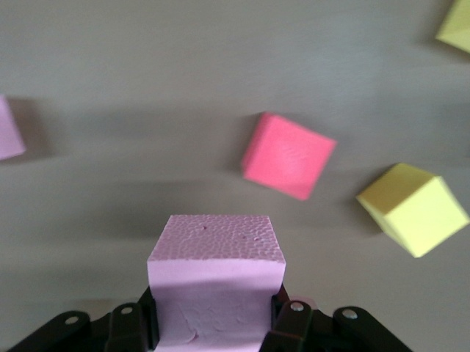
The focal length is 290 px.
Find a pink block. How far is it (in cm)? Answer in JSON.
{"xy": [217, 271], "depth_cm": 12.0}
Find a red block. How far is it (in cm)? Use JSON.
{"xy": [288, 155], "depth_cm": 25.4}
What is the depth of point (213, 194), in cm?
32.3
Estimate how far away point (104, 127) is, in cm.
30.1
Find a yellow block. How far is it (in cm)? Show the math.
Pixel: (414, 209)
Opposite edges: (386, 172), (441, 242)
Size in the image = √((441 - 386)² + (242 - 172)²) = 89 px
Physical size ≈ 8.8 cm
Depth = focal length × physical size / size in the image = 290 × 8.8 / 89 = 28.7 cm
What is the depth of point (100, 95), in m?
0.292
